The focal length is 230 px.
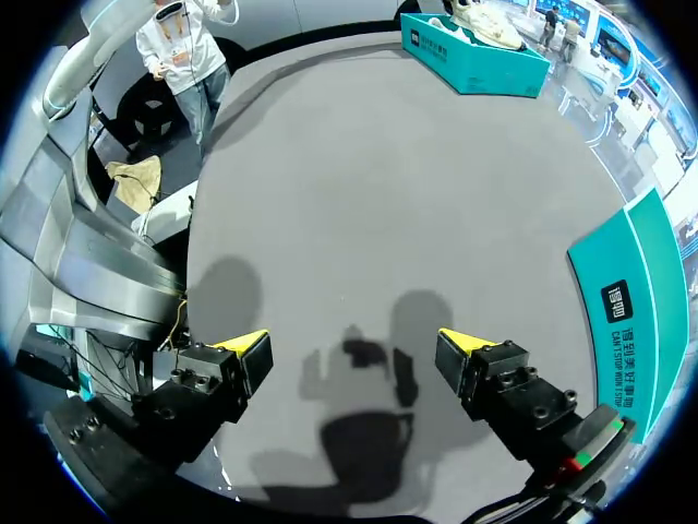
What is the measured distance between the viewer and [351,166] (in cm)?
35.1

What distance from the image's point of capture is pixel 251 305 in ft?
0.947

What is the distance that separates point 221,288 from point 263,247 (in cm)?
9.2

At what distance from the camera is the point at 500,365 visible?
0.201 ft

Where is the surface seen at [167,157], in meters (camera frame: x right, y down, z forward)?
(-2.106, -1.060, 1.813)

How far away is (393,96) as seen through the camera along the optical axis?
41.7 cm

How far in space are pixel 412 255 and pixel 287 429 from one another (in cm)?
28.0

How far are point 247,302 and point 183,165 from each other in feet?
7.193

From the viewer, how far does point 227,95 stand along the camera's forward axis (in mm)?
555

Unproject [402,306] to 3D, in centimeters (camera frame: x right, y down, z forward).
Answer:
(5.8, 6.5, 26.5)

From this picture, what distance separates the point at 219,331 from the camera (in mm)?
279

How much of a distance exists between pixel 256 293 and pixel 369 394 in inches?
7.74

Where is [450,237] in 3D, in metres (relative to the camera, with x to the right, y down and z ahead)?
(0.129, -0.019, 0.288)

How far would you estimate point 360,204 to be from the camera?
32.3 centimetres

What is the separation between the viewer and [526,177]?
0.307 meters

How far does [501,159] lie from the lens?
0.325m

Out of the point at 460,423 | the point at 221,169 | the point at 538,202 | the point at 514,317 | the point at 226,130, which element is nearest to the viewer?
the point at 460,423

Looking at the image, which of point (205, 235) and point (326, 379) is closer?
point (326, 379)

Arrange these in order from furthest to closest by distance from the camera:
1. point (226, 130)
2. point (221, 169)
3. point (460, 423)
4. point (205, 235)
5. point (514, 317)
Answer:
point (226, 130) > point (221, 169) > point (205, 235) > point (514, 317) > point (460, 423)

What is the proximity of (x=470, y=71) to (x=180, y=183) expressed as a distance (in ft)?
7.084

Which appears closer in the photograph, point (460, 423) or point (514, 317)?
point (460, 423)

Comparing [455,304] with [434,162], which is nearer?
[455,304]

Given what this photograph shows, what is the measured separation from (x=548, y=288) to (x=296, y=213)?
389 millimetres
